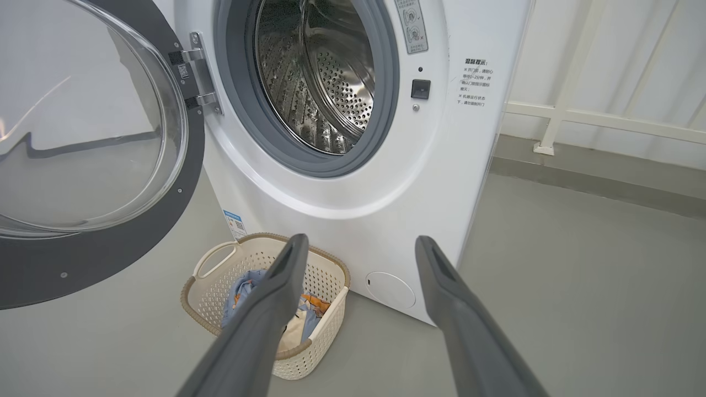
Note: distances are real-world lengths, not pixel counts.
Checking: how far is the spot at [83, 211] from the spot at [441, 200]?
Roughly 19.4 in.
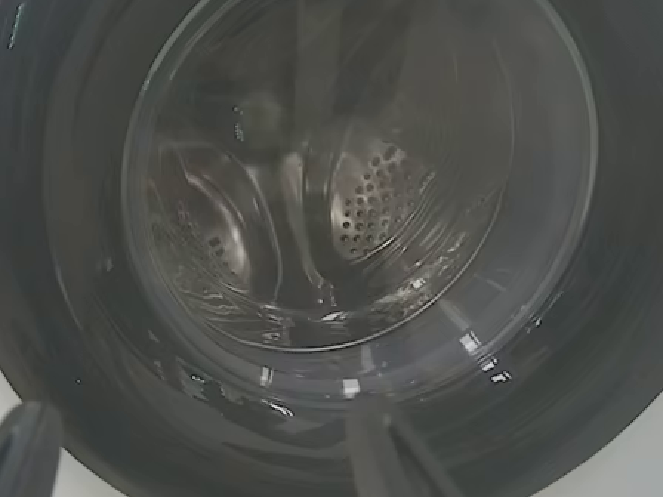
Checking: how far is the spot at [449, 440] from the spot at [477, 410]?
Roughly 1.0 in.
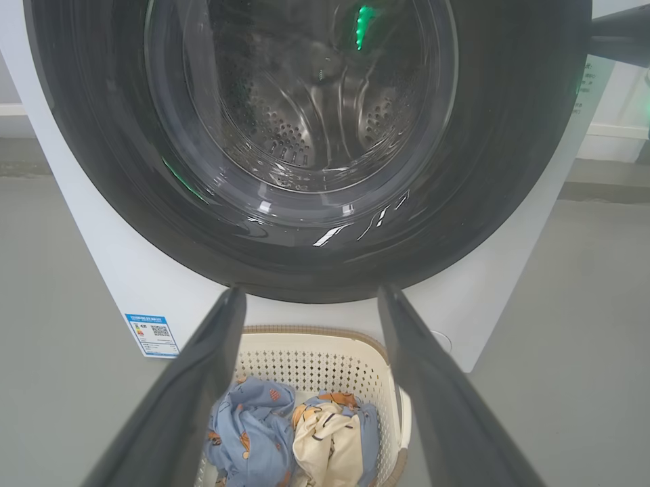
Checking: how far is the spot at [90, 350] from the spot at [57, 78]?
Roughly 19.5 in.
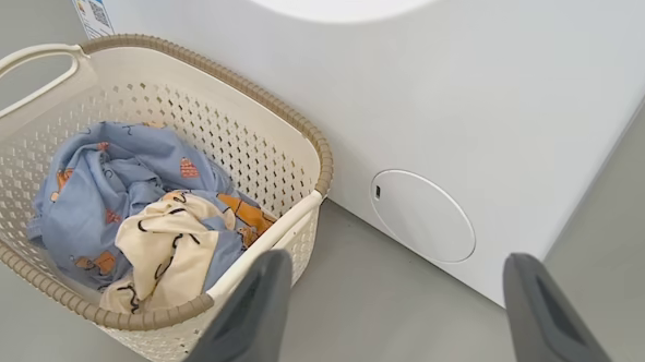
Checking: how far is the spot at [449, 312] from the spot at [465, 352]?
Roughly 1.5 in.
